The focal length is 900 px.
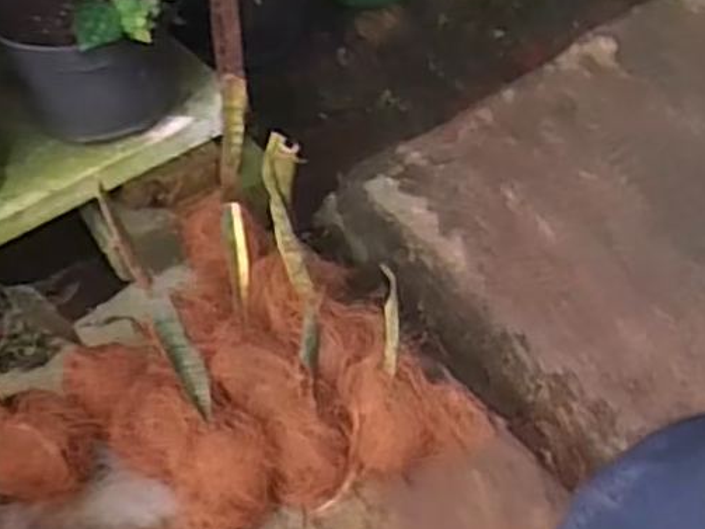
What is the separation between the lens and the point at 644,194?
1.114 metres

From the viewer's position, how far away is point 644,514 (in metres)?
0.337

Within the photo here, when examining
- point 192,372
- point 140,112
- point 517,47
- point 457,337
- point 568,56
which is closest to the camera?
point 192,372

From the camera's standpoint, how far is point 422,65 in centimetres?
139.1

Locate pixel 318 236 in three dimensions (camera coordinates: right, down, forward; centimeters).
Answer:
(-4.3, -3.7, 119.2)

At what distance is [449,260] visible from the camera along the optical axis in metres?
1.046

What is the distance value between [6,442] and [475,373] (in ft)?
1.685

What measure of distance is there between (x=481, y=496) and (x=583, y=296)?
29.6 centimetres

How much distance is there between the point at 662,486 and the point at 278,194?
55.0 cm

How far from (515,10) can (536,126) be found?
13.91 inches

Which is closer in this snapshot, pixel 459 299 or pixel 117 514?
pixel 117 514

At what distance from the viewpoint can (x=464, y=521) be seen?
2.778 ft

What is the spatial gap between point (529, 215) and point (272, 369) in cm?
41.4

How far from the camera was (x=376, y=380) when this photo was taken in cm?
84.2

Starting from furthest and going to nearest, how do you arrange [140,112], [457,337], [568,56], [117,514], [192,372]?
[568,56] → [457,337] → [140,112] → [117,514] → [192,372]

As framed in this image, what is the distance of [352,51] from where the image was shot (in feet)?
4.471

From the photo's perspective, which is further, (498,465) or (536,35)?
(536,35)

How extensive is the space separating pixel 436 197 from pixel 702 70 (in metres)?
0.516

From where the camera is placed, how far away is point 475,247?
3.504 ft

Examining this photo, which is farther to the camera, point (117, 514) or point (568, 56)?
point (568, 56)

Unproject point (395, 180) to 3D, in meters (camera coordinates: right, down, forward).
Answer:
(0.055, -0.105, 1.129)

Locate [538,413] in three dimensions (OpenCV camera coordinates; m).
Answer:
(0.210, 0.167, 1.005)

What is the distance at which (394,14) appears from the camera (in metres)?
1.394
